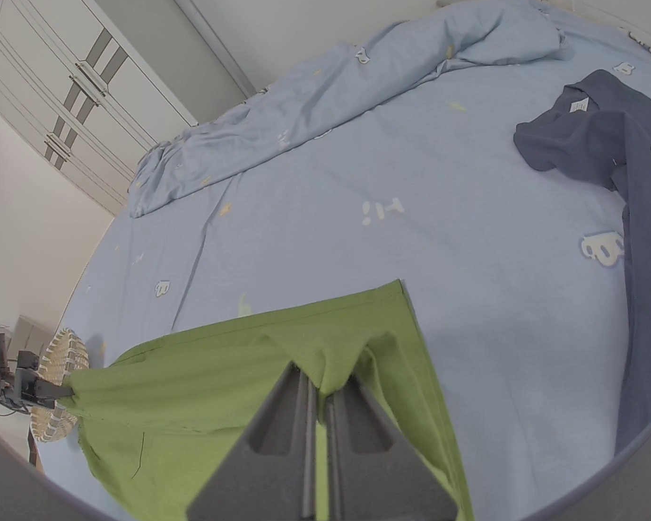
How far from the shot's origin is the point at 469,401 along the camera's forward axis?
0.150 meters

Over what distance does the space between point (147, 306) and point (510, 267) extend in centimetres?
54.1

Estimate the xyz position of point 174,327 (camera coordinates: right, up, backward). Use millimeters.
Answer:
(-226, -106, -330)

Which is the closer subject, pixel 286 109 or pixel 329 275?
pixel 329 275

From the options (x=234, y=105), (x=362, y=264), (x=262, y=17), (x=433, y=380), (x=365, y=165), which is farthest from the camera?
(x=234, y=105)

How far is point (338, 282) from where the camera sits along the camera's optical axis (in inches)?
9.87

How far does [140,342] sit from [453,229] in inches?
19.34

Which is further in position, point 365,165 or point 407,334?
point 365,165

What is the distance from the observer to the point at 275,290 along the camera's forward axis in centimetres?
28.1

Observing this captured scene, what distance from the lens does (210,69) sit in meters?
1.019

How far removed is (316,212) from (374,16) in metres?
1.278

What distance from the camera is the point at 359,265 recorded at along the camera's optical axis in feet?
0.821

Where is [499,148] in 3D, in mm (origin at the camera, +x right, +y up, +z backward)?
(211, 128, -239)

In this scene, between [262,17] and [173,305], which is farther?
[262,17]

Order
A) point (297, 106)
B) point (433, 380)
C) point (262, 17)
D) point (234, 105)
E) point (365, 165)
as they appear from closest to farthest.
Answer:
point (433, 380) → point (365, 165) → point (297, 106) → point (262, 17) → point (234, 105)

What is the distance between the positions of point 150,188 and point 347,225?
772mm

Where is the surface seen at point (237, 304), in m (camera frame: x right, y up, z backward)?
(-0.110, -0.057, -0.297)

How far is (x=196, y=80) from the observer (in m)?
0.942

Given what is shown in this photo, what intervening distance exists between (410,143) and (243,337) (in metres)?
0.329

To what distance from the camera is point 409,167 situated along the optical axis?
0.288 metres

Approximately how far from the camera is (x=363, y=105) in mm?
396

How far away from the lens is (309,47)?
1.033 m

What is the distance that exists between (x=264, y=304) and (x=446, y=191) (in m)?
0.240
